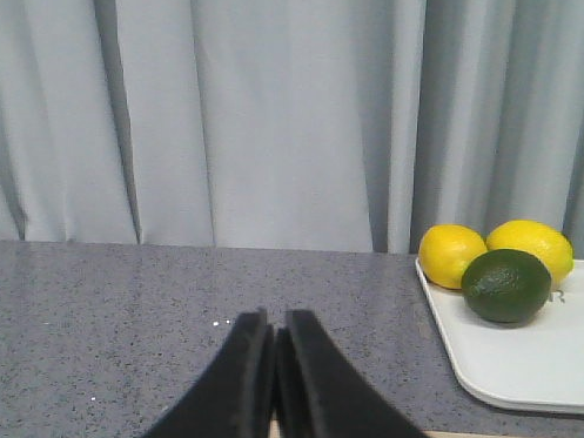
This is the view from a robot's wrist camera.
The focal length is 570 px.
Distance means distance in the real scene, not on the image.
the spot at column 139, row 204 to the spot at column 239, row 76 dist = 0.19 meters
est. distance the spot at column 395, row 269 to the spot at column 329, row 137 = 0.17 meters
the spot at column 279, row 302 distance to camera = 0.57 meters
